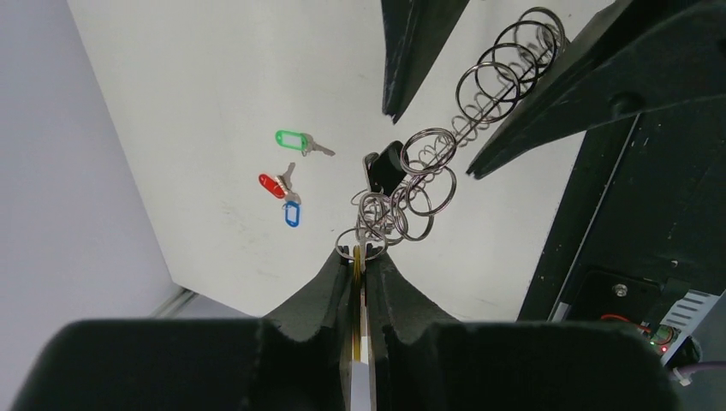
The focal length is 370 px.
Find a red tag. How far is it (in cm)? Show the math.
Position in the image: (268, 181)
Opposite edges: (260, 174), (283, 197)
Apparent size = sqrt((283 - 260)^2 + (197 - 174)^2) = 33 px
Actual size ≈ 4.7 cm
Depth = focal length * actual size / apparent size = 370 * 4.7 / 33 = 52.7 cm
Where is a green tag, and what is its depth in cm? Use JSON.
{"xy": [291, 140], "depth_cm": 48.3}
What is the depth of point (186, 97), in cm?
52.5
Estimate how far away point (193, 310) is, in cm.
81.7
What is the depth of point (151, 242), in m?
0.75
